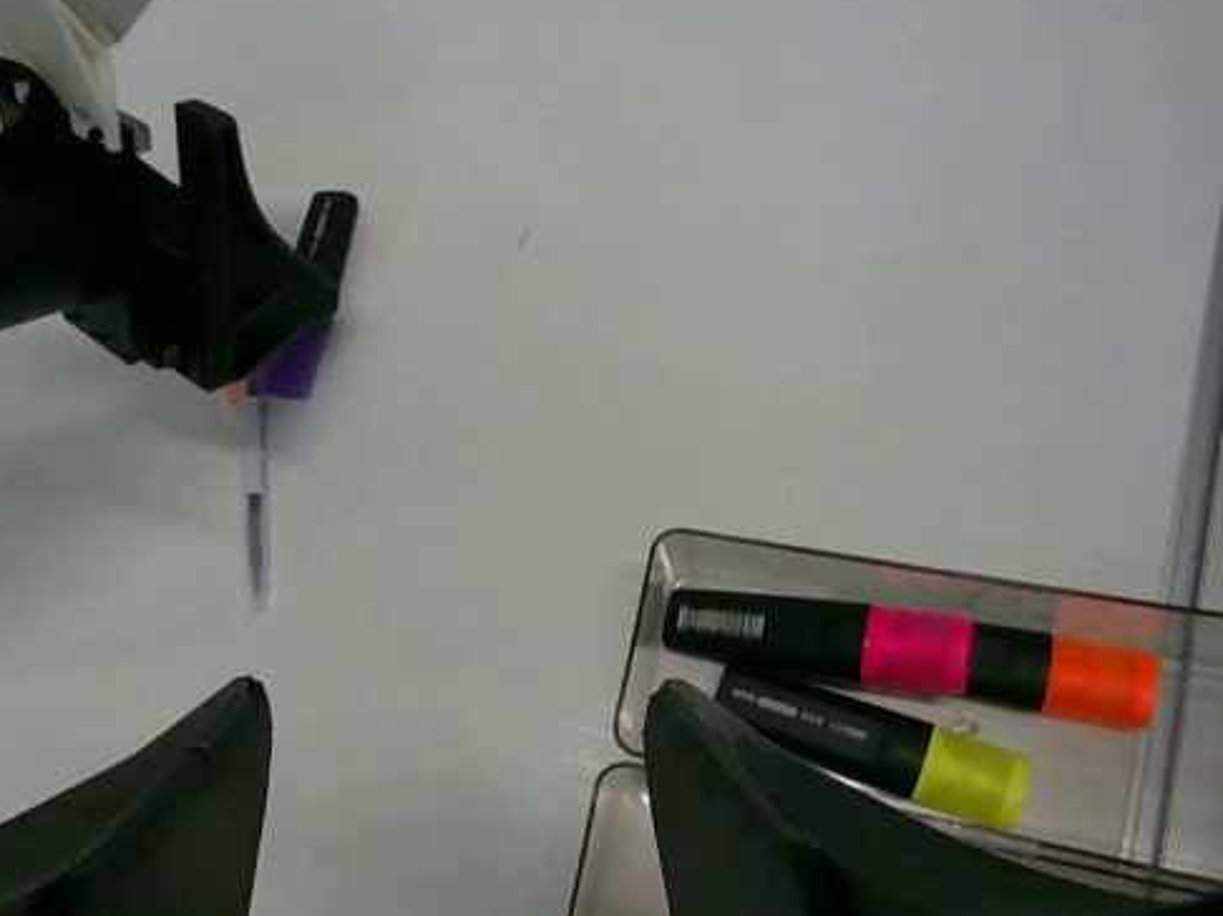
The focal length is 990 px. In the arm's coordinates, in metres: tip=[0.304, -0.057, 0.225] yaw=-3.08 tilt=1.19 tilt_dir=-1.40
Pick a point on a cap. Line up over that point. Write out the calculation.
Cap: pixel (975, 778)
Spot straight below the gripper: (640, 808)
Offset right in the picture ~ 0.112 m
Offset up in the picture ~ 0.004 m
Picture right, in the arm's axes = (cos(yaw), sin(yaw)) = (cos(-3.08), sin(-3.08)) = (-0.998, -0.062)
Picture up, in the arm's axes = (-sin(yaw), cos(yaw)) = (0.062, -0.998)
Move = offset right * picture right + offset up * picture up = 0.112 * (-0.998, -0.062) + 0.004 * (0.062, -0.998) = (-0.112, -0.011) m
Goal = tip + move = (0.304, -0.057) + (-0.112, -0.011) = (0.192, -0.068) m
Distance to move = sqrt((-0.112)**2 + (-0.011)**2) = 0.113 m
Lined up already (within 0.02 m)? 0.113 >= 0.02, so no
